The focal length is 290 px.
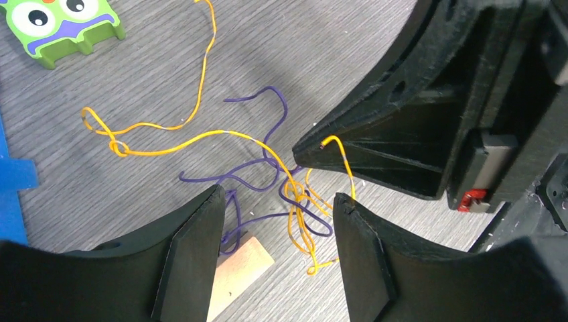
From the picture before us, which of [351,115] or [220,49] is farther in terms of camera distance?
[220,49]

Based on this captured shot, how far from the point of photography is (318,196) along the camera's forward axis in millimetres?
221

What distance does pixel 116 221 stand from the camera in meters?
0.174

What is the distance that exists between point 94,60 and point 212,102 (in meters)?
0.072

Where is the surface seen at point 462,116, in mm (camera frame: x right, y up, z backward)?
(62, 16, -100)

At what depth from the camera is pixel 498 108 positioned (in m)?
0.095

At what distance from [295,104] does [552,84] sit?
6.04 inches

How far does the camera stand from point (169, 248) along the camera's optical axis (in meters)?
0.076

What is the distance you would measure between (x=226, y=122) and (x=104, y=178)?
0.268 ft

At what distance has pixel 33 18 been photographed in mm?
147

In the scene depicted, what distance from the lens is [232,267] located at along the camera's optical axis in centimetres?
18.3

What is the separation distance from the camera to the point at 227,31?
0.653 feet

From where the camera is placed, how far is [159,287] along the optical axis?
0.069 meters

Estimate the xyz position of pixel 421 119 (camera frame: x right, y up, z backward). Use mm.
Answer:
(59, 18, -123)

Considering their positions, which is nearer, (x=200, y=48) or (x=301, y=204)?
(x=200, y=48)

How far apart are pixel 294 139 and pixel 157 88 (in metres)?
0.098

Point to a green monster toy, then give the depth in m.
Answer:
(60, 27), 0.150 m

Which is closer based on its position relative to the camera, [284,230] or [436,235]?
[284,230]

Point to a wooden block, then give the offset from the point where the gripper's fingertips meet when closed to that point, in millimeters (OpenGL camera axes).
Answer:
(234,267), offset (-29, -49, -34)
